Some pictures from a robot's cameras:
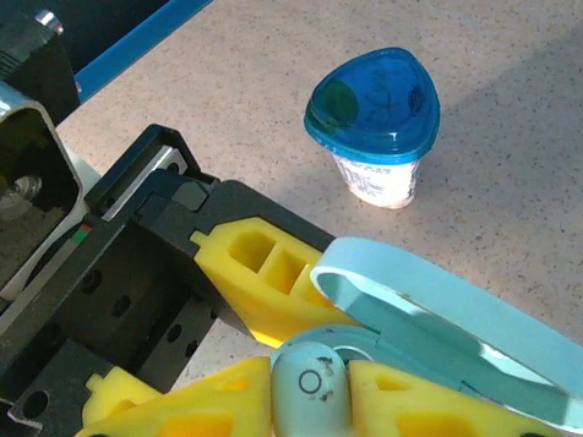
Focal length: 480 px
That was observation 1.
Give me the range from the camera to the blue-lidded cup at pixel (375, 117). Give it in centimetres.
34.1
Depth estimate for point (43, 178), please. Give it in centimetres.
9.3
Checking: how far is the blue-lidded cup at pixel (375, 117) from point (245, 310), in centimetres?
23.6
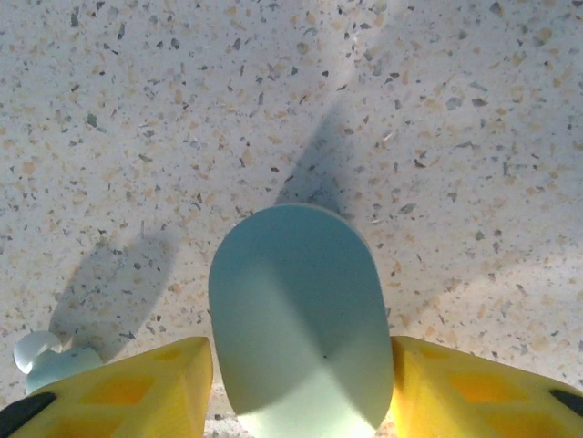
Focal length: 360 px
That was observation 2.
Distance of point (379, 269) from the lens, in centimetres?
10.1
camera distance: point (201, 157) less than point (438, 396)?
Nope
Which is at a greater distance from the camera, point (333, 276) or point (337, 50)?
point (337, 50)
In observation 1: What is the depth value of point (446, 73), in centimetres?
46.9
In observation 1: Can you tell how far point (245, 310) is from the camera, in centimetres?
13.9
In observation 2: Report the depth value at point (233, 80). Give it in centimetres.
10.4
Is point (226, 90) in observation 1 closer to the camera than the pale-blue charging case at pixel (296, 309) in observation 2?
Nope
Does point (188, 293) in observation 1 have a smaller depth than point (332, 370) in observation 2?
Nope
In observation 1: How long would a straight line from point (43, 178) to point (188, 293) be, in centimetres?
7.7
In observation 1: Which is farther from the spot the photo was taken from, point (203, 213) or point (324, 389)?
point (203, 213)
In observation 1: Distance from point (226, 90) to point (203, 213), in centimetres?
43.1
